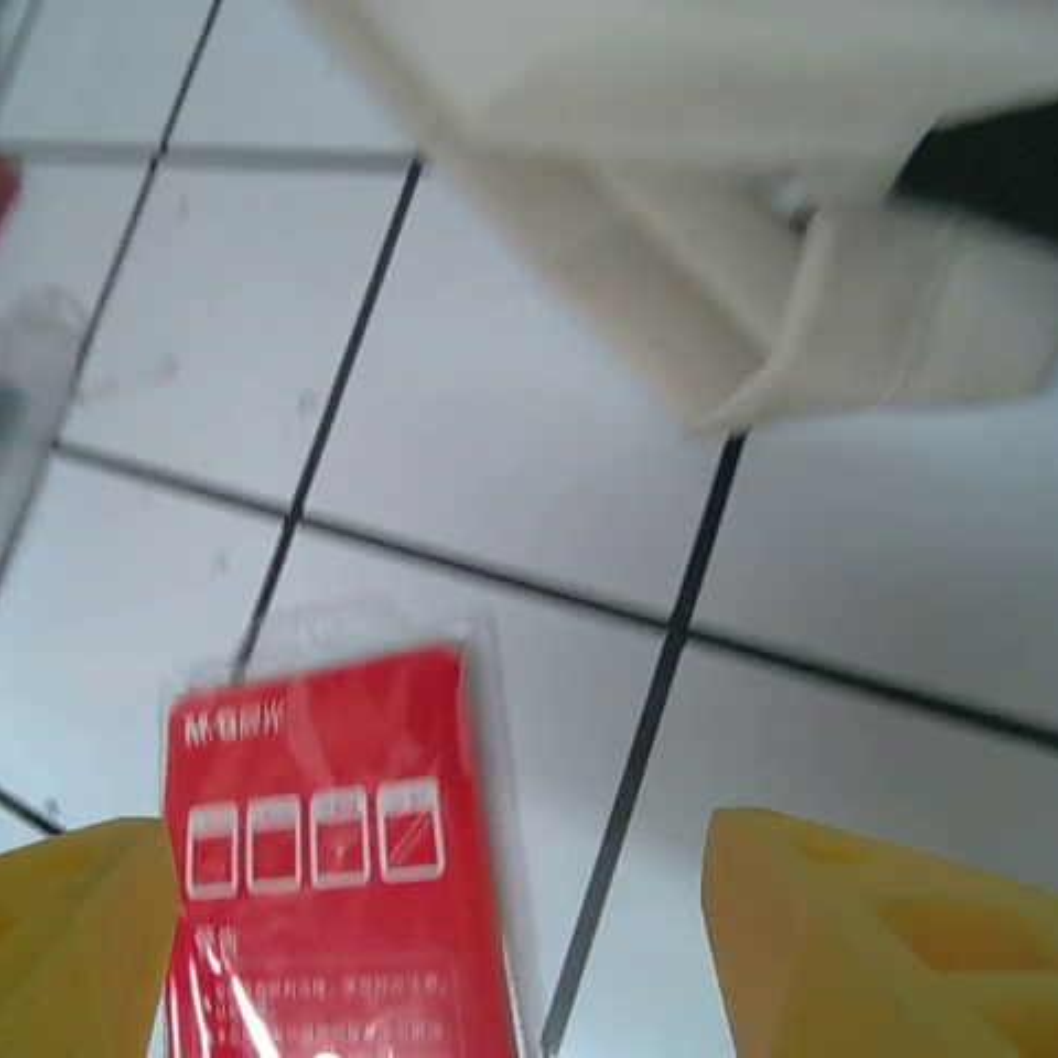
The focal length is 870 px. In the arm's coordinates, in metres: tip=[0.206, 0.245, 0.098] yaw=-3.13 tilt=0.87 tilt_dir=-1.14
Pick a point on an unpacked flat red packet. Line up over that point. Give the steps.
Unpacked flat red packet: at (342, 860)
Spot straight below the gripper: (638, 837)
Offset right in the image ≈ -0.061 m
Offset up in the image ≈ -0.003 m
Image right, in the arm's axes = (cos(yaw), sin(yaw)) = (cos(-3.13), sin(-3.13)) = (-1.000, -0.012)
Image up, in the arm's axes = (-sin(yaw), cos(yaw)) = (0.012, -1.000)
Move = offset right × image right + offset up × image up = -0.061 × (-1.000, -0.012) + (-0.003) × (0.012, -1.000) = (0.061, 0.004) m
Goal = tip + move = (0.206, 0.245) + (0.061, 0.004) = (0.267, 0.249) m
Distance to move = √(0.061² + 0.004²) = 0.061 m
Lined up already (within 0.02 m)? 0.061 ≥ 0.02, so no
